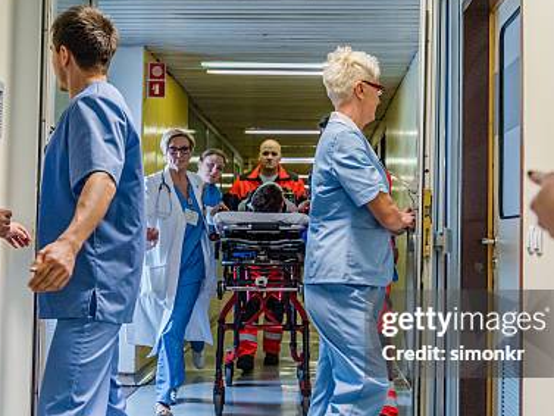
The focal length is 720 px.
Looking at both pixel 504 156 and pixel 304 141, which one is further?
pixel 304 141

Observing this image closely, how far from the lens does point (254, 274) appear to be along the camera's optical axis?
4306 mm

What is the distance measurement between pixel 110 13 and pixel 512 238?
109 inches

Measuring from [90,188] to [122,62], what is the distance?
355 cm

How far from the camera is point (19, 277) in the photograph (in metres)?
2.61

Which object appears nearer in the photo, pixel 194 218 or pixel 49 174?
pixel 49 174

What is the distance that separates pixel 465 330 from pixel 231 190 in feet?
12.6

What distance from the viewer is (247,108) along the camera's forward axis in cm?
797

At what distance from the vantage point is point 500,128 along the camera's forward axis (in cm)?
289

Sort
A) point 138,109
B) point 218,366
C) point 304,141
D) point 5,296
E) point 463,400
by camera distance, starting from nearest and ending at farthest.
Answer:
point 5,296
point 463,400
point 218,366
point 138,109
point 304,141

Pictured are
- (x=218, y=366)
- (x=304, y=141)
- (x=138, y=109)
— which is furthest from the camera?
(x=304, y=141)

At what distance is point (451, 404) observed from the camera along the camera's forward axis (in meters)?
2.99

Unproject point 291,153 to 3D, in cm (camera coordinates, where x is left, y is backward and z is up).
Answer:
(-26, -1247, 94)

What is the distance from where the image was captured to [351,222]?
214 cm

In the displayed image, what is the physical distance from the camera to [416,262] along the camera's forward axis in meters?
2.26

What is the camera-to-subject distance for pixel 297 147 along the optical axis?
11.7 metres

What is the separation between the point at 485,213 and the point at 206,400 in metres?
1.99

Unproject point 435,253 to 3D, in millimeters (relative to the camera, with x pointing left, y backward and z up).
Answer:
(-511, -2310, -147)

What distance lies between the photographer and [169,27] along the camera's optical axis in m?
4.60

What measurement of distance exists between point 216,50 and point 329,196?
10.6ft

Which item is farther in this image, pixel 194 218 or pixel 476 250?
pixel 194 218

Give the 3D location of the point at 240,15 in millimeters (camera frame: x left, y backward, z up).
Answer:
(216, -4296, 1135)

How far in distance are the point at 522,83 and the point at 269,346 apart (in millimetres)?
3576
